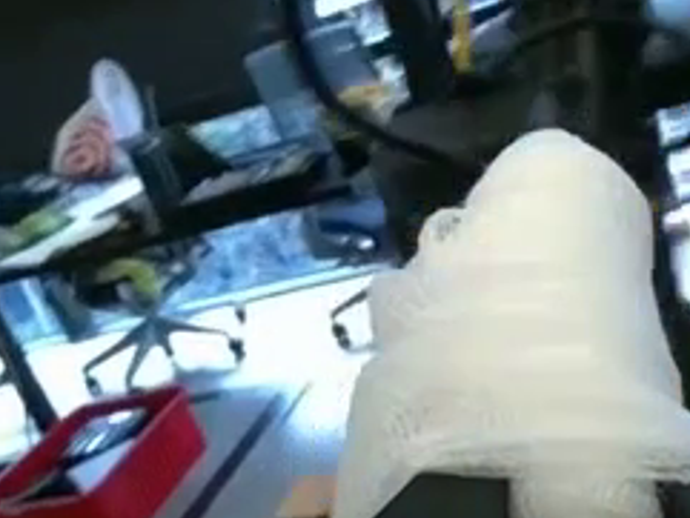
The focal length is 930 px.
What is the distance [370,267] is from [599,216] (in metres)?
3.088

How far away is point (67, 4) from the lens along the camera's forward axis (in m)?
3.423

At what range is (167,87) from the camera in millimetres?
3412

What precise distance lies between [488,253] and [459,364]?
2.1 cm

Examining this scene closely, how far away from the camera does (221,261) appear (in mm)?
3634

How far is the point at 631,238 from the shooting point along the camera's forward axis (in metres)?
0.127

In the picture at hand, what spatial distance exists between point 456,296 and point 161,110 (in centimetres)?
343.8

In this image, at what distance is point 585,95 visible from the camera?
1.450ft

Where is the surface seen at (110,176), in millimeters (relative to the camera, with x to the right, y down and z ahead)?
(-697, -246, 2929)

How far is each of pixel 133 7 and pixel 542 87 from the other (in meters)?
3.100

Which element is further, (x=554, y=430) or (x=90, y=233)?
(x=90, y=233)

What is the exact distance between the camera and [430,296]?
0.393 feet

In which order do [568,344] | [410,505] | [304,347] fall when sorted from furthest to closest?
[304,347], [568,344], [410,505]

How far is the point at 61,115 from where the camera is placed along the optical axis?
358.7 cm

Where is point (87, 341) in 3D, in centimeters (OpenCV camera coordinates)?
(-100.0, 33.4, 378.8)

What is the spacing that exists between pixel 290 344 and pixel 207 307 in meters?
0.451

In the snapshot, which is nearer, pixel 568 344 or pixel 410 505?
pixel 410 505

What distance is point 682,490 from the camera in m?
0.084

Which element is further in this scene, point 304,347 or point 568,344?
point 304,347

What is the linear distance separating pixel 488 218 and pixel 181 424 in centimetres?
273.5

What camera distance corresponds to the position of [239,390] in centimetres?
317.3

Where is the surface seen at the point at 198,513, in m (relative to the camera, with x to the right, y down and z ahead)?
(-0.379, 0.677, 2.477)

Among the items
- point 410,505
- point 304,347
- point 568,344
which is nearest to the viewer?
point 410,505
